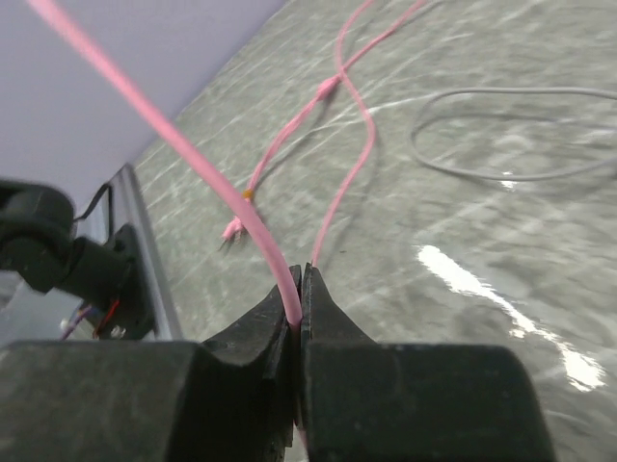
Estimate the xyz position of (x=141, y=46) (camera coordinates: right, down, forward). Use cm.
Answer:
(-27.0, -28.2, 58.0)

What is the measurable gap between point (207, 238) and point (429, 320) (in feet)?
0.836

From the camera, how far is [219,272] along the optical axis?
35.5 centimetres

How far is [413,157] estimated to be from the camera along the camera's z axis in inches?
11.49

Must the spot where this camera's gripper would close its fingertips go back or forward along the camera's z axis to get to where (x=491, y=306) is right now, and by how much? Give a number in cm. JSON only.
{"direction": "forward", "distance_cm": 5.5}

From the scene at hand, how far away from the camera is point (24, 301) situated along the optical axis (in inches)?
23.39

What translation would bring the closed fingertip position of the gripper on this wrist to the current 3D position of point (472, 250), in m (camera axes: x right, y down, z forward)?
(0.099, -0.005, 0.077)

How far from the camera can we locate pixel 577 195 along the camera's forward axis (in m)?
0.208

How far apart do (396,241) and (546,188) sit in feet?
0.312

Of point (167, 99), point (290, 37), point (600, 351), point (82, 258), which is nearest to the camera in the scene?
point (600, 351)

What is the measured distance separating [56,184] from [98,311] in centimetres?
32.1

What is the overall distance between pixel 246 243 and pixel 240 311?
0.223 feet

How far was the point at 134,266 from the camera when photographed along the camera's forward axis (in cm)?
43.1

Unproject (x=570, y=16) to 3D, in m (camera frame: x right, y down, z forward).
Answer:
(0.187, -0.156, 0.276)

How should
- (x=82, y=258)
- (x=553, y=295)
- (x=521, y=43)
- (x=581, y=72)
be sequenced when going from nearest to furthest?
(x=553, y=295) → (x=581, y=72) → (x=521, y=43) → (x=82, y=258)

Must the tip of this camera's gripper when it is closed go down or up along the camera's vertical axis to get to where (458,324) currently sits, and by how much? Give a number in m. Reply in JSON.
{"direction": "down", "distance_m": 0.035}

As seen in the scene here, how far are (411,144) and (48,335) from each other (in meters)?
0.505

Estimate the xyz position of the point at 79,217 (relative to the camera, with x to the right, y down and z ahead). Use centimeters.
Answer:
(-39.9, -2.0, 63.5)

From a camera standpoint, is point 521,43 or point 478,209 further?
point 521,43

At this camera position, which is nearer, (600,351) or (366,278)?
(600,351)

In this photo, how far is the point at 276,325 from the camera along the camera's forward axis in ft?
0.290

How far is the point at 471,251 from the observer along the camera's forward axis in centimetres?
22.7

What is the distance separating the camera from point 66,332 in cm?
45.5

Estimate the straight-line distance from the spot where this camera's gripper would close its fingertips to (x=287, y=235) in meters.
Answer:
0.180

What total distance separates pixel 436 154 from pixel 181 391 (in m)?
0.277

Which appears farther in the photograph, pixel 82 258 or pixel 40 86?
pixel 40 86

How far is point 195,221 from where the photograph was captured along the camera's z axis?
429mm
